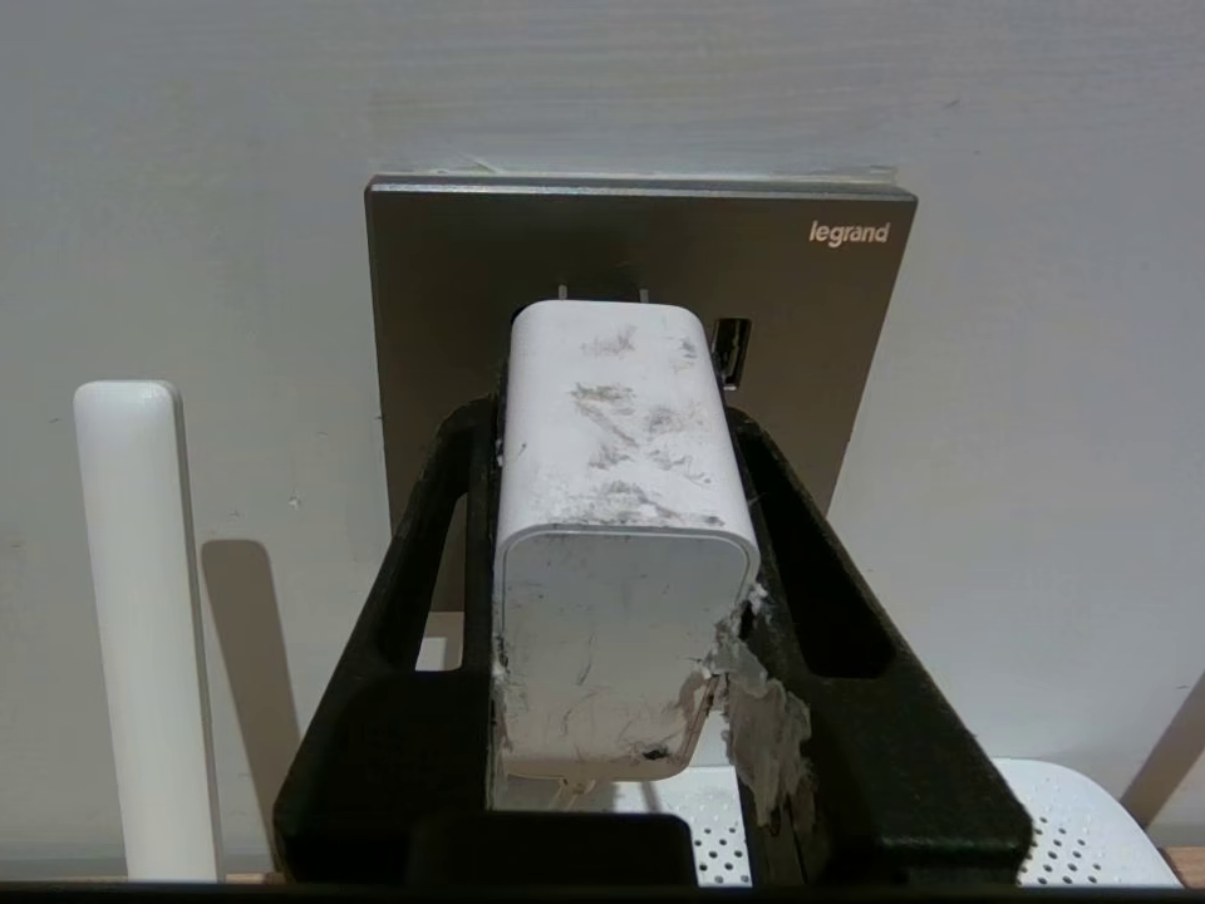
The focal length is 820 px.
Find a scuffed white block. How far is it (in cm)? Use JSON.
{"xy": [625, 541], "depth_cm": 9.7}
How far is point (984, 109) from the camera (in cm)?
12.8
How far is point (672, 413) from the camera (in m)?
0.110
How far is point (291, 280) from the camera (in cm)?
13.7
